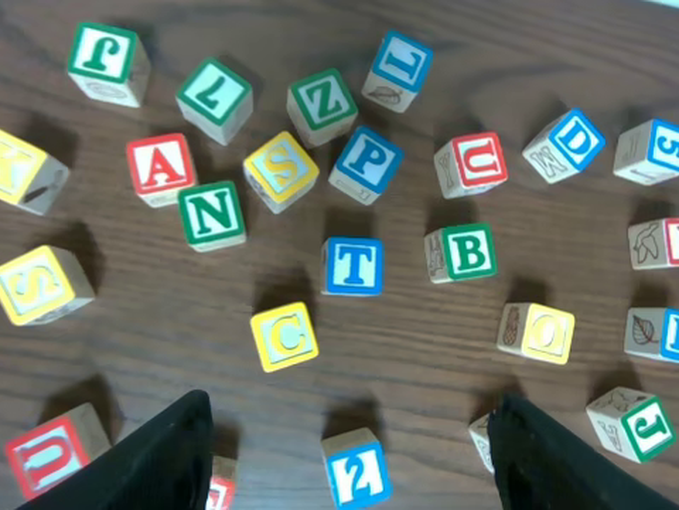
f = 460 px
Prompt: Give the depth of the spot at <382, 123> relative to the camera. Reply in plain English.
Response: The spot at <382, 123> has a depth from the camera of 290 mm.

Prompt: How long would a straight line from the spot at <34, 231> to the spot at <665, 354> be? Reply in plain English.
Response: Measured in 3D, the distance from the spot at <34, 231> to the spot at <665, 354> is 371 mm.

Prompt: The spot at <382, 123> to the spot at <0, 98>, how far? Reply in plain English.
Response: The spot at <382, 123> and the spot at <0, 98> sit about 219 mm from each other.

